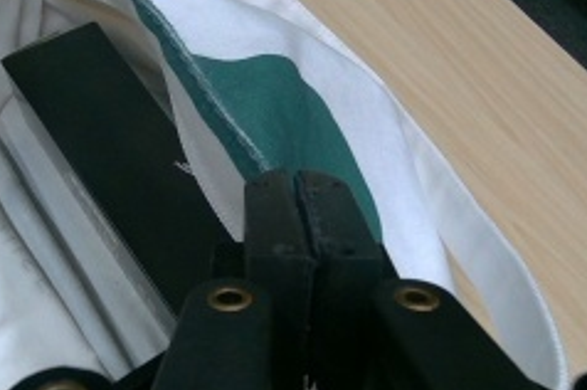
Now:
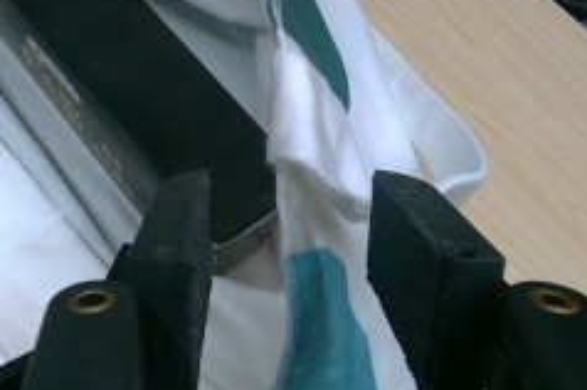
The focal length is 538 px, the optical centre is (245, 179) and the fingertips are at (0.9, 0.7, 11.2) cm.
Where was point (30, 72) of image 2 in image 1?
[73, 191]
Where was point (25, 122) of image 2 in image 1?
[66, 253]
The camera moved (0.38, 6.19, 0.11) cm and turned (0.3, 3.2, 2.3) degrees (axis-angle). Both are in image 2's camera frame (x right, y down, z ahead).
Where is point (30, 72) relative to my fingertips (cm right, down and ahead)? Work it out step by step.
Match in image 1: (73, 191)
Lens distortion: small
With the camera's turn undone = (73, 191) rotated by (-0.3, -3.2, -2.3) degrees = (40, 202)
Parallax in y = 202 − 72 = 130 px
Pixels from centre = 202 − 179 = 23 px
Depth = (focal length × move down − pixels from centre × move ahead) ÷ parallax = (538 × 6.19 − 23 × 0.11) ÷ 130 = (3330.22 − 2.53) ÷ 130 = 3327.69 ÷ 130 = 25.6 cm
Right of the camera = (x − centre x) × depth ÷ focal length = (30 − 245) × 25.6 ÷ 538 = -10.2 cm
Down from the camera = (y − centre y) × depth ÷ focal length = (72 − 179) × 25.6 ÷ 538 = -5.1 cm
Offset = (right, down, depth) − fingertips = (-10.2, -5.1, 25.6) − (0.9, 0.7, 11.2) = (-11.1, -5.8, 14.4) cm
If I closed now, would that point be between the fingertips? no
